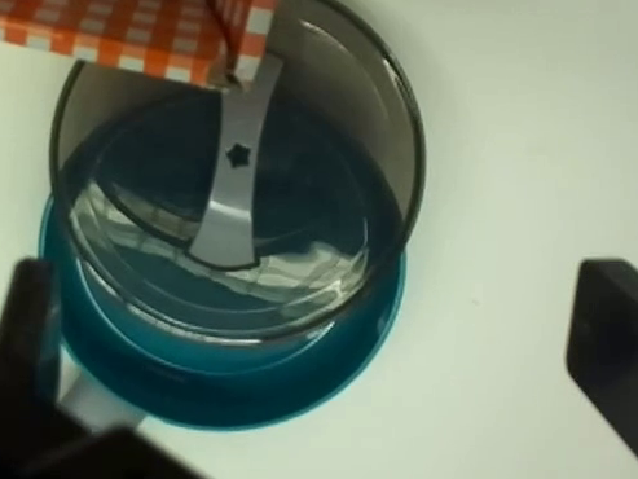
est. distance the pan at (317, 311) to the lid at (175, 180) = 6.0 centimeters
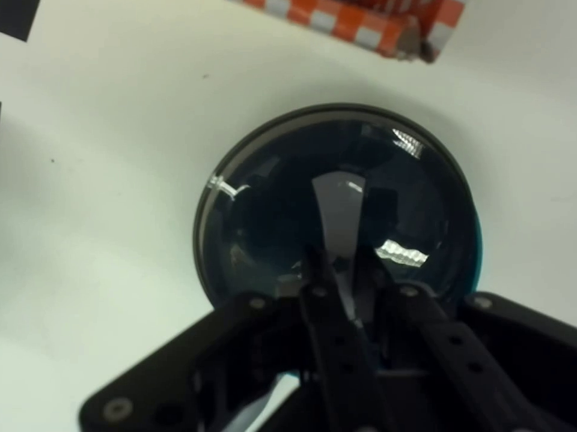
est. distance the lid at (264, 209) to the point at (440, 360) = 10.1 centimeters
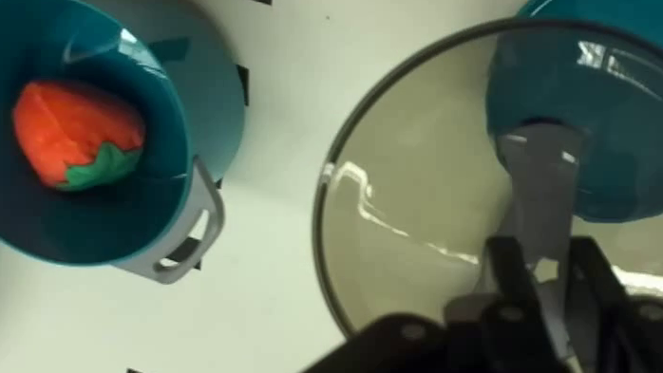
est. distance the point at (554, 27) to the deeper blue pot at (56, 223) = 24.9 centimeters
